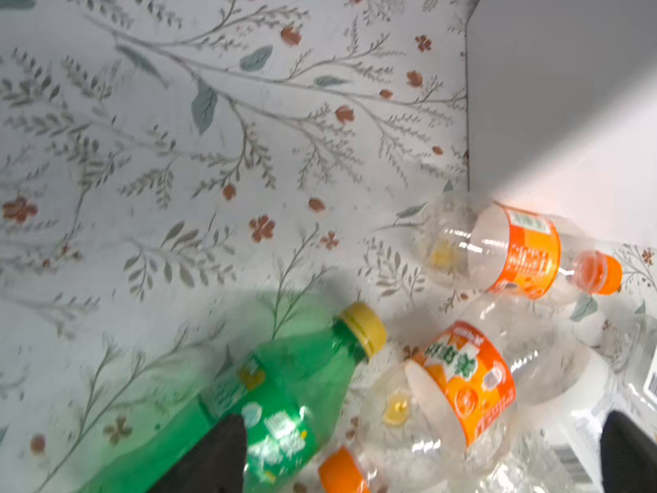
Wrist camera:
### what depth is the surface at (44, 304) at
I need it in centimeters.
about 26.4 centimeters

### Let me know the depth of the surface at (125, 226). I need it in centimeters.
about 27.8 centimeters

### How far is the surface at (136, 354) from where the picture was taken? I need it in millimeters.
about 264 millimeters

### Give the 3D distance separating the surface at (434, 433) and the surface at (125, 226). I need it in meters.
about 0.213 meters

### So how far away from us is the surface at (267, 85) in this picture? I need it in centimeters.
about 31.4 centimeters

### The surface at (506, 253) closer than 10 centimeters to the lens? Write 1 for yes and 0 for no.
0

